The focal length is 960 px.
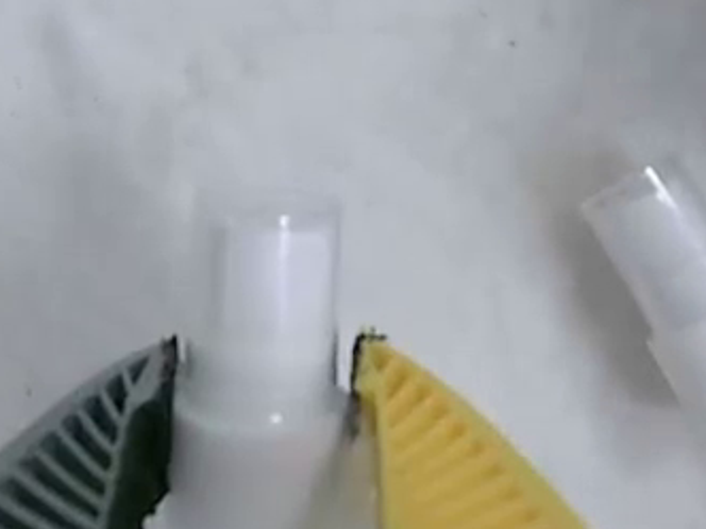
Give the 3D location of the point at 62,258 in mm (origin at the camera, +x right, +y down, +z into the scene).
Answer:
(-57, -1, 184)

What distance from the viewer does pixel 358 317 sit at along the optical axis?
6.94 inches

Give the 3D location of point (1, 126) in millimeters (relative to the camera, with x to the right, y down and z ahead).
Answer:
(-71, -28, 187)

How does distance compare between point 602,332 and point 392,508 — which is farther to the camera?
point 602,332

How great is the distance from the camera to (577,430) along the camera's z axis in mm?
171

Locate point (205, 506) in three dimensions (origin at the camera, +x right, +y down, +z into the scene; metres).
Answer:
(-0.019, 0.031, 0.123)

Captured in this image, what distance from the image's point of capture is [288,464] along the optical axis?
0.122 m

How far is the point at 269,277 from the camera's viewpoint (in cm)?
12.1

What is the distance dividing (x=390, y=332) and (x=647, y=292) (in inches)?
1.76

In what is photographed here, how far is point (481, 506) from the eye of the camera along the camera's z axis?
0.104 metres

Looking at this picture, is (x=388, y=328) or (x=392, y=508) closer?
(x=392, y=508)

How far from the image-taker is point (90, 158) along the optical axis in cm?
18.5

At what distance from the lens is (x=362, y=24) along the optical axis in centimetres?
18.1

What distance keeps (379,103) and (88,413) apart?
0.287ft

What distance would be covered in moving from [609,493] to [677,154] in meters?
0.060

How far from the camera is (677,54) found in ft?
0.570

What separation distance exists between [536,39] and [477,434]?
89 millimetres

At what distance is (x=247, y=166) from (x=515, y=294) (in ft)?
0.179

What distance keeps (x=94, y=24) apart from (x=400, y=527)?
0.417ft

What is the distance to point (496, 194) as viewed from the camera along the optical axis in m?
0.175
